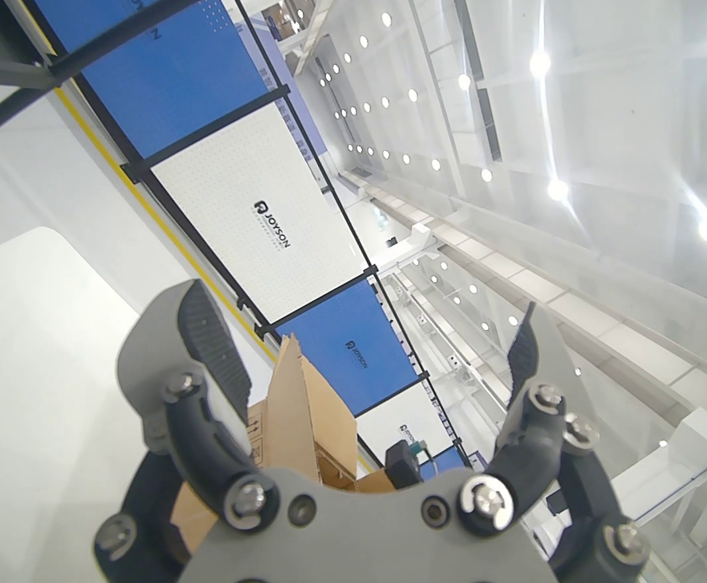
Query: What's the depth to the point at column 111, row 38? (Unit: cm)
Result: 41.5
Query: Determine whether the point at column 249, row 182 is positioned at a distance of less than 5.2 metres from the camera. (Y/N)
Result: Y
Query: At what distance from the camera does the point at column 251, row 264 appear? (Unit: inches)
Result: 101.3
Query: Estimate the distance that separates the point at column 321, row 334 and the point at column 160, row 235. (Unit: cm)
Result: 152.9
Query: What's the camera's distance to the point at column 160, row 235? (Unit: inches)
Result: 82.7
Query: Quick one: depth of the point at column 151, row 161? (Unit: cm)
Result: 211.9
